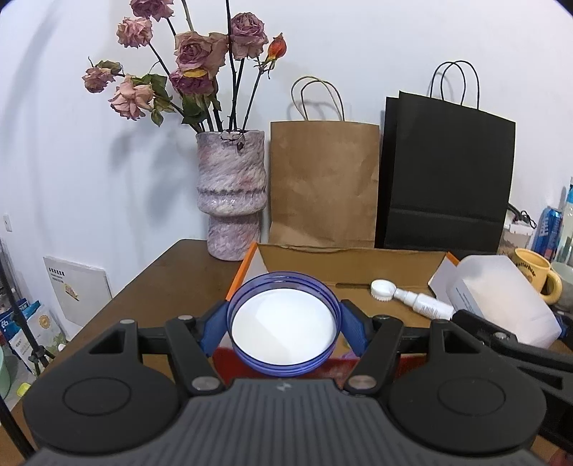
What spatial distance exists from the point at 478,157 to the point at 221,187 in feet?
1.54

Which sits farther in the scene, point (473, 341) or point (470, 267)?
point (470, 267)

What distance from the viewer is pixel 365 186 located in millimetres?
478

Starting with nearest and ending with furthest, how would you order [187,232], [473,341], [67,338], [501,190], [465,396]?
[465,396] < [473,341] < [501,190] < [187,232] < [67,338]

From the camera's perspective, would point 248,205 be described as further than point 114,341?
Yes

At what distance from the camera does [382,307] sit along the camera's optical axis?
15.19 inches

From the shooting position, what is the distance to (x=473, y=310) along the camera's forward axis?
0.14m

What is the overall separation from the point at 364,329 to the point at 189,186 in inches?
23.03

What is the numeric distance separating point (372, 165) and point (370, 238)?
140 mm

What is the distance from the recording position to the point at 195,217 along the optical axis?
0.63 metres

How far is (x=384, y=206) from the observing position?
18.38 inches

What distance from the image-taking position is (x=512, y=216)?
16.44 inches

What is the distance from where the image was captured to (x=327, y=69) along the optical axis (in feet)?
1.52

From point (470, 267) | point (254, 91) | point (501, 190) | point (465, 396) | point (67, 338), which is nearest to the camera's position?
point (465, 396)

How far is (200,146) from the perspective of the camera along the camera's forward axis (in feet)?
1.46

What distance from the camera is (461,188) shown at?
401 mm

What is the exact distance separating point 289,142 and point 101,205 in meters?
0.59

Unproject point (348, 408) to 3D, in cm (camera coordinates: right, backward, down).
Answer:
(1.4, -5.0, 3.8)

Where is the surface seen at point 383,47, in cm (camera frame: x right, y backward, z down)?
(20.4, -42.2, -39.9)

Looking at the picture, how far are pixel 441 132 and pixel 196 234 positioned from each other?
1.927 feet

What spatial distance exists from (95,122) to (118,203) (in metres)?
0.26

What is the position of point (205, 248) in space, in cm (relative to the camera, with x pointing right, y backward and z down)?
(-17.7, -57.6, 2.0)

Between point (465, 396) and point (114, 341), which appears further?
point (114, 341)
